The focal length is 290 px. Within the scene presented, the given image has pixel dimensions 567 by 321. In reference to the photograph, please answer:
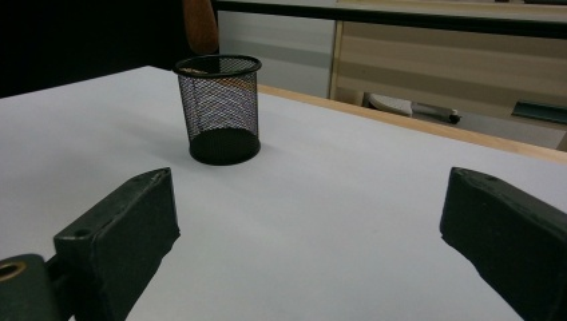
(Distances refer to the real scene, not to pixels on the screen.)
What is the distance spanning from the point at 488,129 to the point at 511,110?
672mm

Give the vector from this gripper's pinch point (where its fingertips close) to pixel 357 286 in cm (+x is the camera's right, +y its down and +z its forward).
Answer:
(4.2, 7.6, 8.1)

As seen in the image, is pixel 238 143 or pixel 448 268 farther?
pixel 238 143

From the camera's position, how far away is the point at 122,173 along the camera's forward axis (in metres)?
0.299

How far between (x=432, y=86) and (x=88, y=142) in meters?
1.352

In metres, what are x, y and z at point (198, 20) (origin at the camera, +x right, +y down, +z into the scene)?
(-0.076, -0.128, 0.263)

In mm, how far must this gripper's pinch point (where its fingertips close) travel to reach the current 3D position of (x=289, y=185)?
178

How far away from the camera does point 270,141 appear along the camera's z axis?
0.368 metres

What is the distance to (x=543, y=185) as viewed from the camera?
30.1 cm

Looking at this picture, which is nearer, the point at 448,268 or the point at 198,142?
the point at 448,268

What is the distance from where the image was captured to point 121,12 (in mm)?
1026

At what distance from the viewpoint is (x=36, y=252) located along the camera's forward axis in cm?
21.0

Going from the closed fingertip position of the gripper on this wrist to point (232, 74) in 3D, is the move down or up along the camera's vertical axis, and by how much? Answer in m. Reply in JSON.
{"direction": "up", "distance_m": 0.089}

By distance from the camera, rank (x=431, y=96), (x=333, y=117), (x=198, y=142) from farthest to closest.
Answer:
(x=431, y=96), (x=333, y=117), (x=198, y=142)

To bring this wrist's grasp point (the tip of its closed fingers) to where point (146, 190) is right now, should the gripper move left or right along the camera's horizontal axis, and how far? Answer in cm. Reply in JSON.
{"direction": "left", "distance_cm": 4.4}

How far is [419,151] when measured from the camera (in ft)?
1.164

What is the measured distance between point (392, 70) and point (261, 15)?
0.732 meters

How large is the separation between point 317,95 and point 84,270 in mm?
1578

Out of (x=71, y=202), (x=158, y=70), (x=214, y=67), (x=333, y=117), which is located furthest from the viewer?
(x=158, y=70)

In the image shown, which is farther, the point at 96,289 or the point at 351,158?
the point at 351,158

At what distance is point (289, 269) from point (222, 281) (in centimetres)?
4.6

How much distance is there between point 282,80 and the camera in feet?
5.377

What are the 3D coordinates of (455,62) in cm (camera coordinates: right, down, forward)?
(72.3, -41.3, 120.3)

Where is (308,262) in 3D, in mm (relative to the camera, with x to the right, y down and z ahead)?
(19, 73, 209)

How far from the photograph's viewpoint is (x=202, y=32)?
0.268 meters

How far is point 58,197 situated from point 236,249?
0.587ft

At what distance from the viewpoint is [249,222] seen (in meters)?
0.242
